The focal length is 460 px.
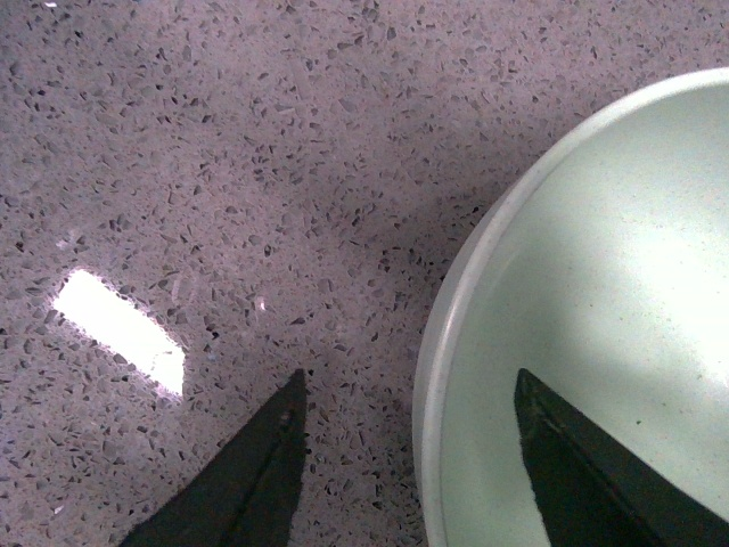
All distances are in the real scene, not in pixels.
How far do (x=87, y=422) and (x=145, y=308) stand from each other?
0.098ft

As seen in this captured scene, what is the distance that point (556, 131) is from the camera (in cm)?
13.4

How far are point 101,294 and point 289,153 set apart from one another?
0.191 ft

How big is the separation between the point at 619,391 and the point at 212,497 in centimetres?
11.6

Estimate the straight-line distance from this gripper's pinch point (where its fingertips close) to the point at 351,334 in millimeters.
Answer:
24

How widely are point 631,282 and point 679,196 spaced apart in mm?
27

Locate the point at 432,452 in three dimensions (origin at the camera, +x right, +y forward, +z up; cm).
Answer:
(1.0, 6.7, -2.6)

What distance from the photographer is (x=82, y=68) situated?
11.1 centimetres

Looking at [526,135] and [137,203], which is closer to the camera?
[137,203]

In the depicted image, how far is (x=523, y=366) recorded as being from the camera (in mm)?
124

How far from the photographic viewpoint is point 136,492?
108mm

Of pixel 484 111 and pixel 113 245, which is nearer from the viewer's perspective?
pixel 113 245

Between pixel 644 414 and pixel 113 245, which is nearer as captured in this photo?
pixel 113 245

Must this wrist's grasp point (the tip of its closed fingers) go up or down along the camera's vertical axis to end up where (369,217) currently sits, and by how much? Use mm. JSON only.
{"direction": "up", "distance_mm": 39}

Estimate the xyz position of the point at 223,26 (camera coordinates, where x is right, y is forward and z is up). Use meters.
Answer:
(-0.037, 0.118, 0.066)

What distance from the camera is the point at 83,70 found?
0.111m

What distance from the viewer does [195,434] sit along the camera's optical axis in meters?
0.111

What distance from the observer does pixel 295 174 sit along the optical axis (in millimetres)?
120

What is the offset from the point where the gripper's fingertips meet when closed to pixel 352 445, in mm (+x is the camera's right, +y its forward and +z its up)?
(-11, 19, -21)

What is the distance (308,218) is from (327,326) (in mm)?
29

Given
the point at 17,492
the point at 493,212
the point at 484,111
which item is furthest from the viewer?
the point at 484,111

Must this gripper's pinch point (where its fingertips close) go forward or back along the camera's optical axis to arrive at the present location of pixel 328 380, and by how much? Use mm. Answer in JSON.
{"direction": "forward", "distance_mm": 19}

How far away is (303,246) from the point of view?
119mm

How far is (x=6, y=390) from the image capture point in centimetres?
10.4

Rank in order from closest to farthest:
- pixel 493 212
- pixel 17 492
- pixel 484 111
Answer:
pixel 493 212
pixel 17 492
pixel 484 111

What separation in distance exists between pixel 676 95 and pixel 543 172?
1.09 inches

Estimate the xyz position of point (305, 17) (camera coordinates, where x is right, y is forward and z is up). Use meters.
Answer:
(-0.016, 0.123, 0.071)
